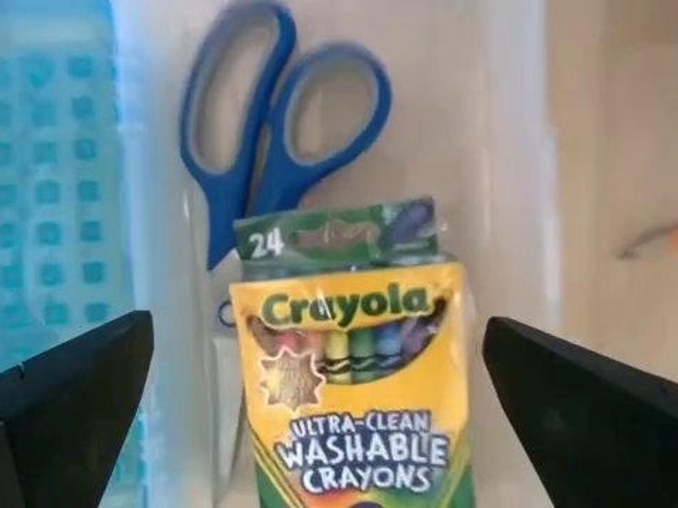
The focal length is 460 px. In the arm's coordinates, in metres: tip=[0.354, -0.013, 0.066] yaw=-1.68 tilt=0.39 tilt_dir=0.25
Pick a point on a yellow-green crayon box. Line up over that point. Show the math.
Yellow-green crayon box: at (352, 369)
Going straight down, the gripper lands at: (326, 322)
Gap right in the image ≈ 0.008 m
Gap up in the image ≈ -0.014 m
Image right, in the arm's axes = (cos(yaw), sin(yaw)) = (cos(-1.68), sin(-1.68)) = (-0.109, -0.994)
Image up, in the arm's axes = (-sin(yaw), cos(yaw)) = (0.994, -0.109)
Move = gap right × image right + gap up × image up = 0.008 × (-0.109, -0.994) + (-0.014) × (0.994, -0.109) = (-0.015, -0.006) m
Target = tip + move = (0.354, -0.013) + (-0.015, -0.006) = (0.339, -0.019) m
Length of the move = √((-0.015)² + (-0.006)²) = 0.016 m
Already lined up (within 0.02 m)? 0.016 < 0.02, so yes
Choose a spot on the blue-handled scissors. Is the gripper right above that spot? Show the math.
Blue-handled scissors: at (274, 120)
Going straight down, the gripper lands at: (326, 322)
Gap right in the image ≈ -0.020 m
Gap up in the image ≈ 0.072 m
Image right, in the arm's axes = (cos(yaw), sin(yaw)) = (cos(-1.68), sin(-1.68)) = (-0.109, -0.994)
Image up, in the arm's axes = (-sin(yaw), cos(yaw)) = (0.994, -0.109)
Move = gap right × image right + gap up × image up = -0.020 × (-0.109, -0.994) + 0.072 × (0.994, -0.109) = (0.074, 0.012) m
Target = tip + move = (0.354, -0.013) + (0.074, 0.012) = (0.428, -0.001) m
Length of the move = √(0.074² + 0.012²) = 0.075 m
Lined up (within 0.02 m)? 0.075 ≥ 0.02, so no
